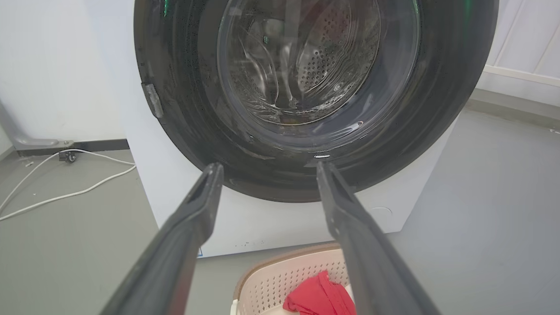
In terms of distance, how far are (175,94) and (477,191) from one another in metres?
1.05

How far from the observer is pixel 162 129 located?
37.9 centimetres

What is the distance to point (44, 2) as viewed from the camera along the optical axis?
2.272 ft

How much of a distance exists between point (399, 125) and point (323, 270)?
0.34 meters

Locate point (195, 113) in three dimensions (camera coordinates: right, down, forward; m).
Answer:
(-0.126, -0.066, 0.355)

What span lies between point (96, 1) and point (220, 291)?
1.940ft

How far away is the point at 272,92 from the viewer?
17.16 inches

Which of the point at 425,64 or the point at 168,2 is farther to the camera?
the point at 425,64

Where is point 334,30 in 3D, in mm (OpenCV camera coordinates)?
(89, -209, 393)

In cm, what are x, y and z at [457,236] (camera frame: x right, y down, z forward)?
(53.1, 23.7, 71.6)

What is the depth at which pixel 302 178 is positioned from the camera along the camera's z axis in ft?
1.50

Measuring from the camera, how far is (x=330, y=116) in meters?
0.48

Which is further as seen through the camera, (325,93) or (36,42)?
(36,42)

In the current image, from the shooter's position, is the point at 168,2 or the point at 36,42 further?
the point at 36,42

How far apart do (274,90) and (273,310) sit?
46.3cm

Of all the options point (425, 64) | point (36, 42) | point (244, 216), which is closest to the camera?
point (425, 64)

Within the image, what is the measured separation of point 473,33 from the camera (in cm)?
33.7

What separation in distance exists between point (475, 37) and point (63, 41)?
1139 millimetres

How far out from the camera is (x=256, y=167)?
0.43 m

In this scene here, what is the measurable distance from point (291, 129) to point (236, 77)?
0.14 m

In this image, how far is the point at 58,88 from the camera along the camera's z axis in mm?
870

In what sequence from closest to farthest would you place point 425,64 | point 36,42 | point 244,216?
point 425,64 → point 244,216 → point 36,42

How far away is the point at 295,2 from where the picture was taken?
351 millimetres
